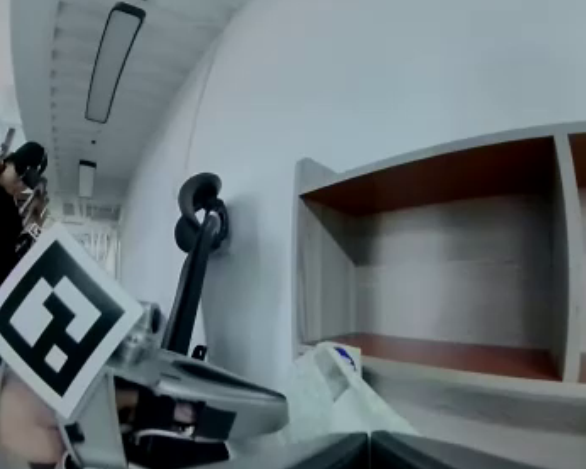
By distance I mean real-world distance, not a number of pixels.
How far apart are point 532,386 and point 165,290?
153.2cm

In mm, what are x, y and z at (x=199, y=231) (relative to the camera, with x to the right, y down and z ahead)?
(-189, -11, 535)

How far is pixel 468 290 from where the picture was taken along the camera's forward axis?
0.277 m

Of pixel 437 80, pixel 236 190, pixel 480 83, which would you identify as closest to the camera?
pixel 480 83

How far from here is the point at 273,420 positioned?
0.468 feet

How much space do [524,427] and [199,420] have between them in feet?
1.188

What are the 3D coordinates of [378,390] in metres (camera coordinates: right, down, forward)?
(0.130, 0.249, 0.343)

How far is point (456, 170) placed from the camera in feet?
0.783

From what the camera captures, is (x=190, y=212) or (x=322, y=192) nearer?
(x=322, y=192)

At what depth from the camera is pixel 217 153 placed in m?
1.011

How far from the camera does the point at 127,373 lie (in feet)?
0.348

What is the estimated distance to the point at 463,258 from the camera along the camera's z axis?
0.961ft

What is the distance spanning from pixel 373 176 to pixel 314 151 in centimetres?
31.0

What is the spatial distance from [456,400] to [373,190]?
0.311 meters

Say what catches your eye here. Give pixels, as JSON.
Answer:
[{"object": "pack", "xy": [336, 378]}]

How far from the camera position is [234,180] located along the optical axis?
0.848 metres

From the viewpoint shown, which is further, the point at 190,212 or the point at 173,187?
the point at 173,187

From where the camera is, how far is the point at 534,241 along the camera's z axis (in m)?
0.227
